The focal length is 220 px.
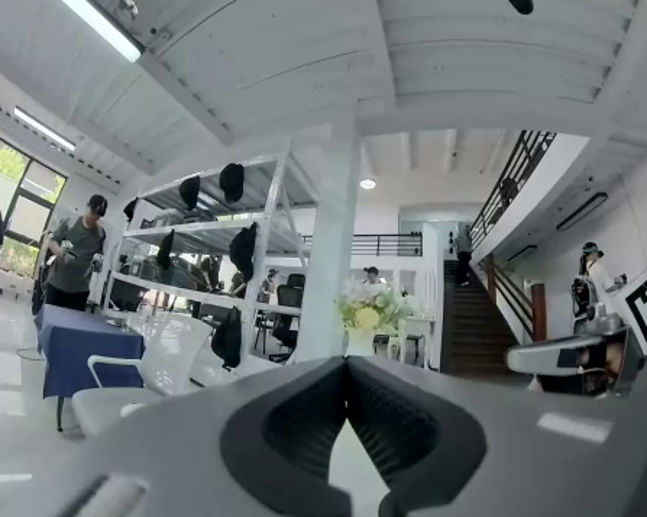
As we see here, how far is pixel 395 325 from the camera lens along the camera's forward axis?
553 mm

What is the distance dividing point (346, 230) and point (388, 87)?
1.215 metres

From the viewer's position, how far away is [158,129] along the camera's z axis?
7.530 ft

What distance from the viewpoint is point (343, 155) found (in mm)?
1600

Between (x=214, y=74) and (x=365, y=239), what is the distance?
618.4 centimetres

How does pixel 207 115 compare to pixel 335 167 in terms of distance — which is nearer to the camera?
pixel 335 167

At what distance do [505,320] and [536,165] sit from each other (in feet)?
9.407

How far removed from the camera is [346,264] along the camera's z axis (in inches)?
59.55

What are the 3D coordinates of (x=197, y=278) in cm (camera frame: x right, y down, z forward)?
(-104.3, 17.1, 170.7)

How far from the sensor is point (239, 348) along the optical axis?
3.045 ft

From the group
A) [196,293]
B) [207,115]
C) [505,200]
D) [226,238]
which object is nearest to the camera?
[196,293]

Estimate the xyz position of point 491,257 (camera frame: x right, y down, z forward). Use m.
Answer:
(4.093, -0.011, 4.443)

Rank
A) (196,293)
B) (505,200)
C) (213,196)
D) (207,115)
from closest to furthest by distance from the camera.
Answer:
(196,293)
(213,196)
(207,115)
(505,200)

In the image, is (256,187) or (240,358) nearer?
(240,358)

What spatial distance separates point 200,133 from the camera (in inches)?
95.02

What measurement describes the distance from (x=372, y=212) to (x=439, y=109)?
5681 mm

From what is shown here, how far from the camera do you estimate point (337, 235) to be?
1.422m

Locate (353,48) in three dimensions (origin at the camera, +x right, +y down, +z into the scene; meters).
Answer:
(0.194, -1.647, 1.289)

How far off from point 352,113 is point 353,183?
0.721m

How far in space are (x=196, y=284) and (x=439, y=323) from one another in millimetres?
2934

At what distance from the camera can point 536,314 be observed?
7.408 feet

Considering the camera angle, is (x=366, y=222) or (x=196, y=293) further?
(x=366, y=222)

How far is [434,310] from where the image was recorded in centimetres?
287.1
